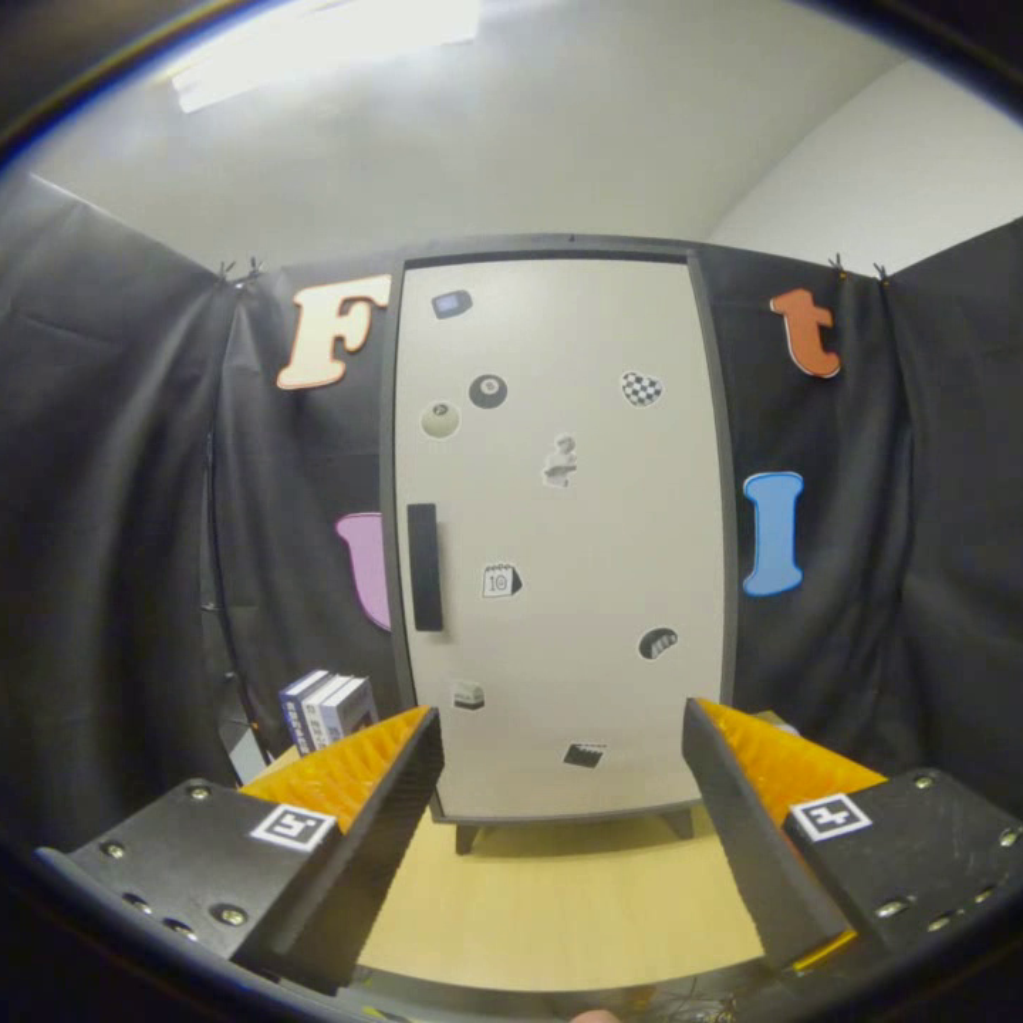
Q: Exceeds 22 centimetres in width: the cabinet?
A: yes
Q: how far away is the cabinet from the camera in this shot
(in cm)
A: 50.2 centimetres
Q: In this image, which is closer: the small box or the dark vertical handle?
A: the dark vertical handle
